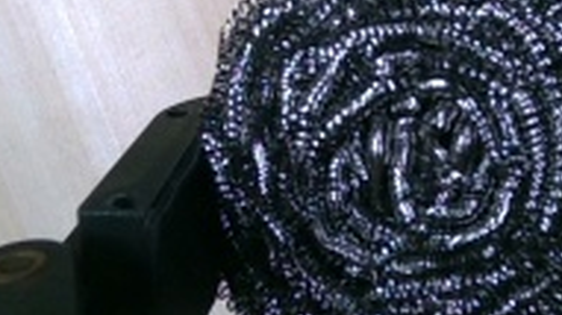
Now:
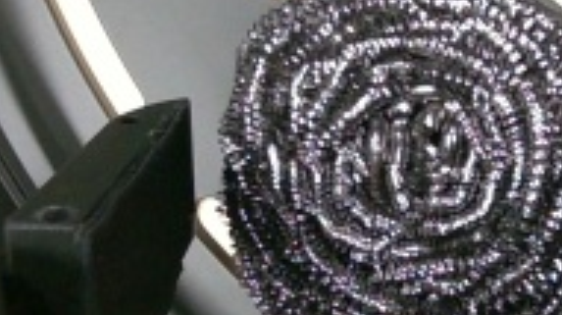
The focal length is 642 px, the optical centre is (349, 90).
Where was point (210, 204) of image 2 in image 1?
hidden
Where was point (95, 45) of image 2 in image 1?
out of view
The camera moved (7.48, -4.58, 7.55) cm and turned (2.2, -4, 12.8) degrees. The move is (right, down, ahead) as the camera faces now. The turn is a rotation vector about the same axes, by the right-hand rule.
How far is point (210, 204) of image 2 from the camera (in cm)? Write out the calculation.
Match in image 1: hidden, so can't triangulate
Depth by eye ≈ 11.1 cm
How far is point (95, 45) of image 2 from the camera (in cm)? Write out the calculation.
Match in image 1: out of view, so can't triangulate
Depth by eye ≈ 13.0 cm
